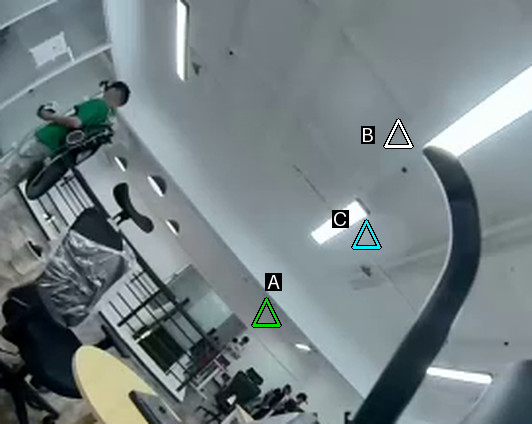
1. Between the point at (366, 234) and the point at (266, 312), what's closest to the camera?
the point at (366, 234)
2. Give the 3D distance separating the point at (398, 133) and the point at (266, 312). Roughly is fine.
roughly 472 centimetres
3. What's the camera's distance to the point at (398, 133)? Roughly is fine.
roughly 319 centimetres
